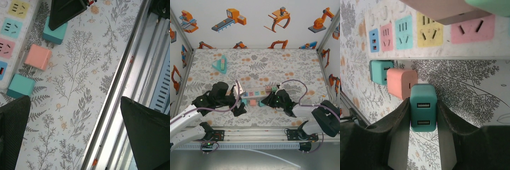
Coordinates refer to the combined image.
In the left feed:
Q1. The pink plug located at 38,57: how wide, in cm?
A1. About 4.2 cm.

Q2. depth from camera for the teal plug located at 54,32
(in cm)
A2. Roughly 29.3 cm from the viewpoint.

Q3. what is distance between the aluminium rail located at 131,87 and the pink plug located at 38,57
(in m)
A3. About 0.216 m, straight-line.

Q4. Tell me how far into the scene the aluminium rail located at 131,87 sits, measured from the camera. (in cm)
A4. Depth: 33.4 cm.

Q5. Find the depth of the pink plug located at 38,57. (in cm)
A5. It's roughly 28.3 cm from the lens.

